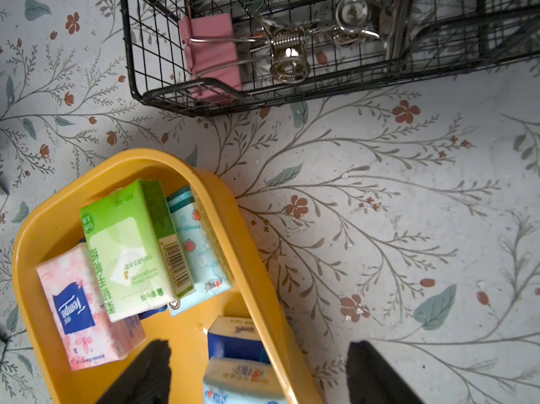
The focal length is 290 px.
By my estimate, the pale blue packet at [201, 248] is 20.4 cm from the camera.
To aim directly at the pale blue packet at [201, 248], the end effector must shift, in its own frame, down.
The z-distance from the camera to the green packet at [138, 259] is 18.0 cm.
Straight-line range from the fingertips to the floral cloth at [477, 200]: 16.6 cm.
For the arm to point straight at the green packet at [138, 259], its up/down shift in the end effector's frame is 2.8 cm down.
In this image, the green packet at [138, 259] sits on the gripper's left.
